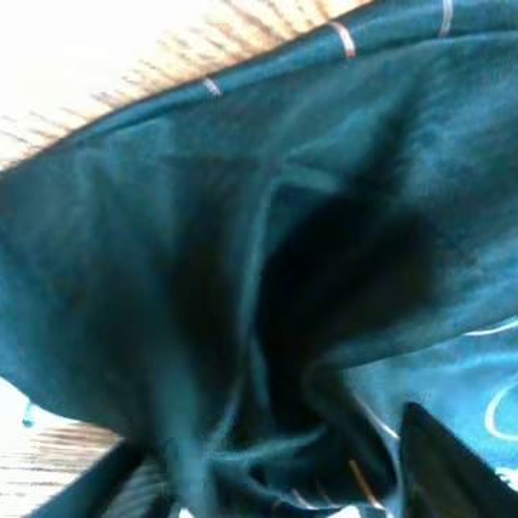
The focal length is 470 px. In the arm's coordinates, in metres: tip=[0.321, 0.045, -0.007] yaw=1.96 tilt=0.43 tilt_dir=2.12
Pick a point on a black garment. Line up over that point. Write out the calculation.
Black garment: pixel (403, 229)
Where the gripper would land: (290, 425)
Error right in the picture ≈ 0.024 m
Error up in the picture ≈ 0.039 m
Picture right, in the arm's axes = (cos(yaw), sin(yaw)) = (cos(1.96), sin(1.96)) = (-0.379, 0.925)
Picture up, in the arm's axes = (-sin(yaw), cos(yaw)) = (-0.925, -0.379)
Move = error right · picture right + error up · picture up = 0.024 · (-0.379, 0.925) + 0.039 · (-0.925, -0.379) = (-0.045, 0.007) m
Goal = tip + move = (0.321, 0.045) + (-0.045, 0.007) = (0.276, 0.052) m
Length of the move = √((-0.045)² + 0.007²) = 0.046 m
Lined up to begin with (within 0.02 m)? 0.046 ≥ 0.02, so no
